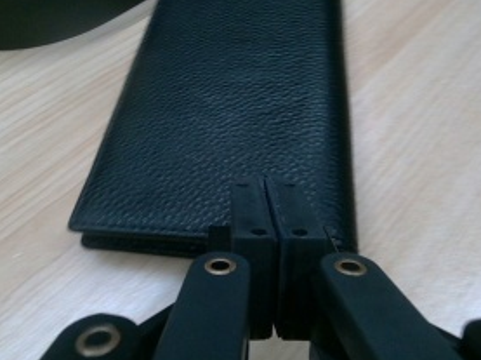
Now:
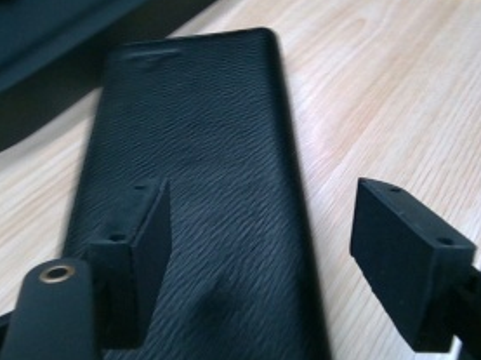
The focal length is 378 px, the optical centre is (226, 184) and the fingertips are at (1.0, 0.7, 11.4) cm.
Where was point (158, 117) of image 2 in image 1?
[218, 5]
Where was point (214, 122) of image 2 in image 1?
[269, 13]
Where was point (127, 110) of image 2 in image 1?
out of view
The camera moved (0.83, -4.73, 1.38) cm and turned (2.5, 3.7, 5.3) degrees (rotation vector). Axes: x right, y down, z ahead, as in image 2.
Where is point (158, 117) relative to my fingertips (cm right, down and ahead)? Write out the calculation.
In image 1: (218, 5)
Lens distortion: small
With the camera's turn undone = (218, 5) rotated by (-2.5, -3.7, -5.3) degrees = (178, 27)
Shift in y = 27 − 117 = -90 px
Pixels from centre = 27 − 184 = -157 px
Depth = (focal length × move down − pixels from centre × move ahead) ÷ shift = (378 × (-4.73) − (-157) × 1.38) ÷ (-90) = (-1787.94 − (-216.66)) ÷ (-90) = -1571.28 ÷ (-90) = 17.5 cm
Right of the camera = (x − centre x) × depth ÷ focal length = (158 − 226) × 17.5 ÷ 378 = -3.1 cm
Down from the camera = (y − centre y) × depth ÷ focal length = (117 − 184) × 17.5 ÷ 378 = -3.1 cm
From the fingertips = (right, down, depth) − fingertips = (-3.1, -3.1, 17.5) − (1.0, 0.7, 11.4) = (-4.1, -3.8, 6.1) cm
Between the fingers? no
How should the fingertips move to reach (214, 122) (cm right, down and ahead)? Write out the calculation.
In image 1: (269, 13)
Lens distortion: small
With the camera's turn undone = (269, 13) rotated by (-2.5, -3.7, -5.3) degrees = (229, 31)
Shift in y = 31 − 122 = -91 px
Pixels from centre = 31 − 184 = -153 px
Depth = (focal length × move down − pixels from centre × move ahead) ÷ shift = (378 × (-4.73) − (-153) × 1.38) ÷ (-91) = (-1787.94 − (-211.14)) ÷ (-91) = -1576.8 ÷ (-91) = 17.3 cm
Right of the camera = (x − centre x) × depth ÷ focal length = (214 − 226) × 17.3 ÷ 378 = -0.5 cm
Down from the camera = (y − centre y) × depth ÷ focal length = (122 − 184) × 17.3 ÷ 378 = -2.8 cm
From the fingertips = (right, down, depth) − fingertips = (-0.5, -2.8, 17.3) − (1.0, 0.7, 11.4) = (-1.5, -3.5, 5.9) cm
Between the fingers? no
